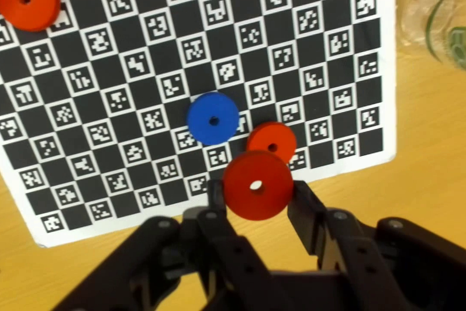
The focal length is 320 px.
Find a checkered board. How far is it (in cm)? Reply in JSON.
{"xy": [80, 90], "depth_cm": 22.0}
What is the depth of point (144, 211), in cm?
25.6
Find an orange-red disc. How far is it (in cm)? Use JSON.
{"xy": [32, 14], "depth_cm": 19.3}
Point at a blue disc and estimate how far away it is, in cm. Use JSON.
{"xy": [212, 113], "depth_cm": 22.2}
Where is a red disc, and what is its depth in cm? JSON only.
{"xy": [256, 201], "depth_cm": 16.1}
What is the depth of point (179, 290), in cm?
32.3
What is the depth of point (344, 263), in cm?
9.2
